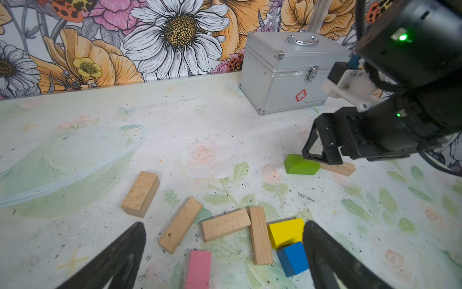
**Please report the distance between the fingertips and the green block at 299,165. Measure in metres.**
About 0.278 m from the green block at 299,165.

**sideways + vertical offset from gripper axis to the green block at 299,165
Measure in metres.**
To line the gripper up with the green block at 299,165 in its own frame, it should move 0.154 m right and 0.103 m down.

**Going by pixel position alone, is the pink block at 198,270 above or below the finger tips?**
In the 2D image, the pink block at 198,270 is below the finger tips.

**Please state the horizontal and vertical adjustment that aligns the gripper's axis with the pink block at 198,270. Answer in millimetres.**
To center the pink block at 198,270 on the tool axis, the gripper moves 33 mm left and 150 mm down.

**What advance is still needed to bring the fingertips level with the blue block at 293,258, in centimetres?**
Still 6.6 cm.

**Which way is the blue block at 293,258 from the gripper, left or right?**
Pretty sure it's right.

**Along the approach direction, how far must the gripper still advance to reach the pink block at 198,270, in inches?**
Close to 2.2 in.

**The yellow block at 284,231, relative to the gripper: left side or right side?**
Right, I think.

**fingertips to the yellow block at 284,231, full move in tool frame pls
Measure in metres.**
Using the gripper's own axes, the move from the fingertips to the yellow block at 284,231 is 0.095 m right, 0.147 m down and 0.104 m forward.

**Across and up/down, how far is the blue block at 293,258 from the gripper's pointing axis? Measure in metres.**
Aligning the claw with the blue block at 293,258 in the tool frame takes 0.094 m right and 0.145 m down.

